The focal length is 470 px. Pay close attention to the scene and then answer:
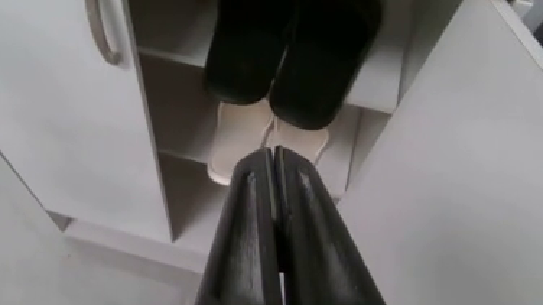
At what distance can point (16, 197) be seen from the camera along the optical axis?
1113 mm

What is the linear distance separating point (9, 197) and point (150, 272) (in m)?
0.402

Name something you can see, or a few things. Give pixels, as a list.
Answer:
- open door (503, 220)

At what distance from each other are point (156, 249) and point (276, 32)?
652 millimetres

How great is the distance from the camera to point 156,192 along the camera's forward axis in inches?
29.95

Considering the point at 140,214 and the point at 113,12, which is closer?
the point at 113,12

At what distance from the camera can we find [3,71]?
1.811 feet

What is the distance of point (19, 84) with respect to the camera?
1.868ft

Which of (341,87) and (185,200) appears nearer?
(341,87)

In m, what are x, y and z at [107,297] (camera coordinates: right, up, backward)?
(-0.373, -0.327, -1.032)

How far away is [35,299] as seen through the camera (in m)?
1.010

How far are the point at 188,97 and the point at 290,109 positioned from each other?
0.335 metres

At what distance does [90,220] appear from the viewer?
937 millimetres

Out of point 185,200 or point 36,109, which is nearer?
point 36,109

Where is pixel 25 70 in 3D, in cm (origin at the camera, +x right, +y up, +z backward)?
(-28.8, 9.7, -54.1)

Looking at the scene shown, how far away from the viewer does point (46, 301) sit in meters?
1.012

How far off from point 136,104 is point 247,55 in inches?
5.73

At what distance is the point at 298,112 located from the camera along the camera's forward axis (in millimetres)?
561
